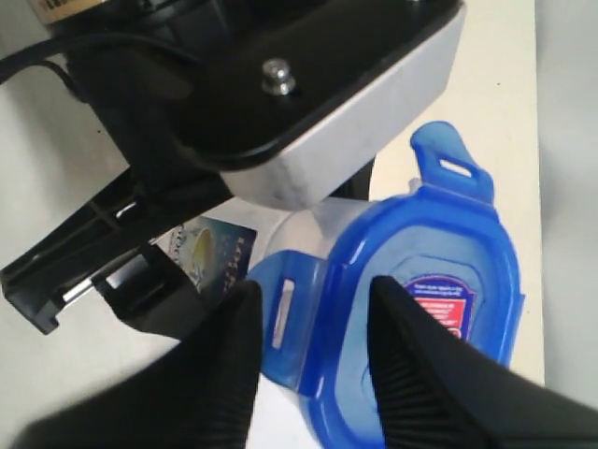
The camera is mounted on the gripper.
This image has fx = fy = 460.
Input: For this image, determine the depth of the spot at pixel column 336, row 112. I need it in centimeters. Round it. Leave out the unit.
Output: 8
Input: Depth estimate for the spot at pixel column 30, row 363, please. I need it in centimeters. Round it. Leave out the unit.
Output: 22
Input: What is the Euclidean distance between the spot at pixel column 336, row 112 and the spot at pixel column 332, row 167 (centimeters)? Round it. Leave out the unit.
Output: 1
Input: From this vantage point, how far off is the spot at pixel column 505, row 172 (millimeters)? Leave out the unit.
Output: 395
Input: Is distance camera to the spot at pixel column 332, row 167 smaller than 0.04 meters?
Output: No.
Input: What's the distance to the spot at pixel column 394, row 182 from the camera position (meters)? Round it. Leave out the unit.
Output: 0.33
